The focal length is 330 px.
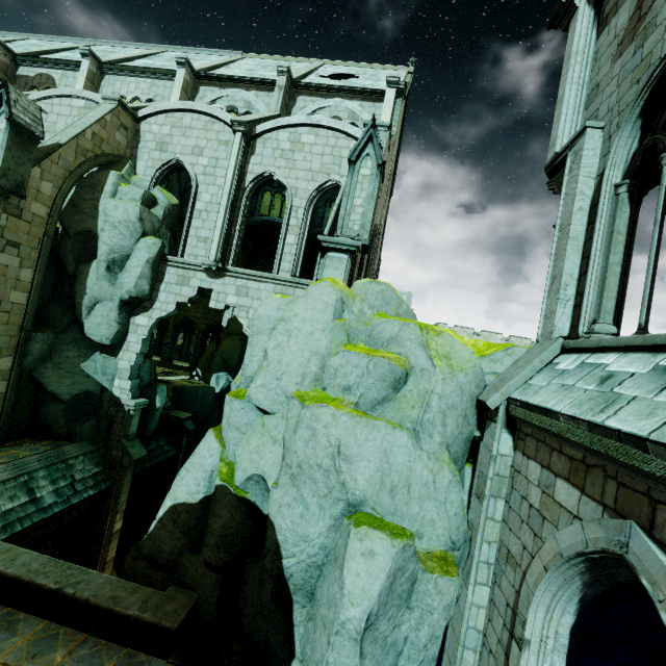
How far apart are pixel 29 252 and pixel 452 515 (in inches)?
624

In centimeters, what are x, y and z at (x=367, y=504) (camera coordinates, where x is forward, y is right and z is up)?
(577, 60, -297)

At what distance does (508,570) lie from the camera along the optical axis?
5.54 metres

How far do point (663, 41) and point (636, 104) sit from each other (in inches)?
37.1

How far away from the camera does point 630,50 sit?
6180 mm

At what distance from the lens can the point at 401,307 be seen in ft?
29.0

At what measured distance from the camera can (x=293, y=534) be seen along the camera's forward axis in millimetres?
6281

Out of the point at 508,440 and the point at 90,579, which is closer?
the point at 508,440

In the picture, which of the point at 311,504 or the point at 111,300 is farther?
the point at 111,300

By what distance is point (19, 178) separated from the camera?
11.3 metres

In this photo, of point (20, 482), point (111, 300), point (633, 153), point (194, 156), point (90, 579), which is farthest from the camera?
point (194, 156)

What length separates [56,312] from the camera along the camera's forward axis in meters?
13.6

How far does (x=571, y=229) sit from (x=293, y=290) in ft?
32.1

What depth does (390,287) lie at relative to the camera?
877 centimetres

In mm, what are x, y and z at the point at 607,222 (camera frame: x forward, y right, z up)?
(5766, 4748, 1919)

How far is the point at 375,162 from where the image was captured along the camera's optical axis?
9.34 meters

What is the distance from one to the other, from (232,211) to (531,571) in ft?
49.1

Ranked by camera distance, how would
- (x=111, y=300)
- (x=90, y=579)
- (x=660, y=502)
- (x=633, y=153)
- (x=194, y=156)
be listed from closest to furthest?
(x=660, y=502), (x=633, y=153), (x=90, y=579), (x=111, y=300), (x=194, y=156)

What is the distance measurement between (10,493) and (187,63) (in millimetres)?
21698

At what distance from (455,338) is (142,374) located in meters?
14.4

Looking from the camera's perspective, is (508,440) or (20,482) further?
(20,482)

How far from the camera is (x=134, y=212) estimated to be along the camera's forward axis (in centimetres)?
1394

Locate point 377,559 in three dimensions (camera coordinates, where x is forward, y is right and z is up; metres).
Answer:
(5.03, 0.67, -3.42)
